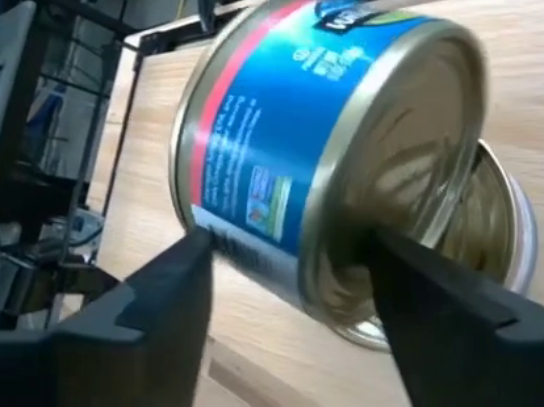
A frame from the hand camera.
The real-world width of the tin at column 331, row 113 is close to 8.4 centimetres.
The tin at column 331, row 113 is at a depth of 8.6 centimetres.
